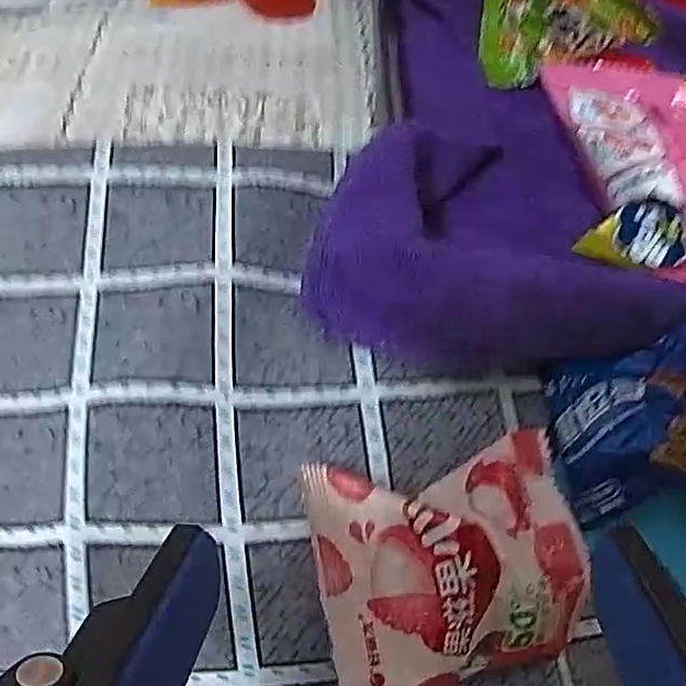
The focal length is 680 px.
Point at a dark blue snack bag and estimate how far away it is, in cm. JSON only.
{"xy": [638, 425], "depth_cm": 18.9}
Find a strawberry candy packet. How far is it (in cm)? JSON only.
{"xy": [451, 589], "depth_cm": 16.1}
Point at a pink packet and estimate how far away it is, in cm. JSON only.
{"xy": [671, 172], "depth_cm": 20.7}
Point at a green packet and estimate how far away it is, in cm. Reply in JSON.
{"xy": [550, 24], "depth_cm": 25.9}
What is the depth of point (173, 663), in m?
0.087
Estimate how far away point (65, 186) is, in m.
0.198
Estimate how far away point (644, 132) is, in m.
0.219
